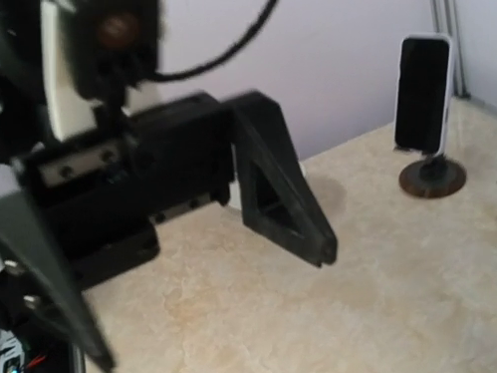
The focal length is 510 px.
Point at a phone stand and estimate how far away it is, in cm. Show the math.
Pixel: (433, 177)
Edge pixels: (399, 184), (465, 171)
Size in pixels = sqrt((465 - 399)**2 + (184 - 171)**2) = 67 px
Physical size ~ 9.4 cm
Distance = focal length * physical size / size in pixels = 510 * 9.4 / 67 = 71.6 cm
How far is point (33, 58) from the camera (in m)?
0.244
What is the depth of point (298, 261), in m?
0.640
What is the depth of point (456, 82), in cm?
85.5
